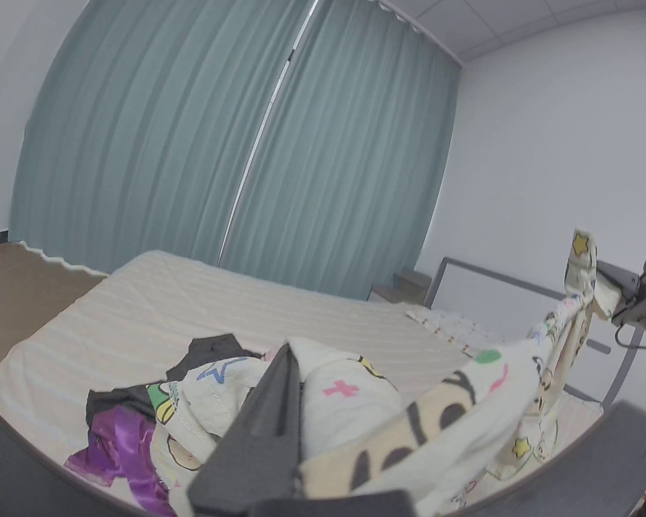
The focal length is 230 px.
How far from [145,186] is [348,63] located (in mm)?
1664

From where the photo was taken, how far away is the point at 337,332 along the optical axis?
930 mm

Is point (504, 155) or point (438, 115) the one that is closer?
point (504, 155)

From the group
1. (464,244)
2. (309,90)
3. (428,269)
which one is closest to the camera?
(309,90)

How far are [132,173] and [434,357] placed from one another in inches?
74.26

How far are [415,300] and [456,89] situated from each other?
2096 millimetres

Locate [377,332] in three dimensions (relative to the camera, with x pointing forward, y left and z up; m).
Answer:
(1.058, -0.257, -0.347)

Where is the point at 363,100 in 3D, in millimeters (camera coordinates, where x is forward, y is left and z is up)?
(1457, -326, 1162)

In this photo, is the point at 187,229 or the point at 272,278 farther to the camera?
the point at 272,278

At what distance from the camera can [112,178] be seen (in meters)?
1.00

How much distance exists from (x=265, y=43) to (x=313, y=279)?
66.92 inches

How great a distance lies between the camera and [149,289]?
0.66 meters

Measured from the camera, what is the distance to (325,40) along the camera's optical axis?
1217mm

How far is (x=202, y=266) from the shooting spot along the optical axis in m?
1.07

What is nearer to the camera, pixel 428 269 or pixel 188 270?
pixel 188 270

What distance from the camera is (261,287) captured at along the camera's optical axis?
1.12m

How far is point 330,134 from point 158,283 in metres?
1.37

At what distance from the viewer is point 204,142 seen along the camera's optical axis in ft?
3.79

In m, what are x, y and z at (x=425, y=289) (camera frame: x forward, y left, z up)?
(1.827, -0.837, -0.266)

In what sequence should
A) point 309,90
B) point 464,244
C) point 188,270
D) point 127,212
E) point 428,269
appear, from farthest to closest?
point 428,269
point 464,244
point 309,90
point 127,212
point 188,270

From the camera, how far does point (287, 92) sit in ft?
4.10

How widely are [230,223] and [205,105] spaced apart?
770mm

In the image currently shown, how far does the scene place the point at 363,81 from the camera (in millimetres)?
1415
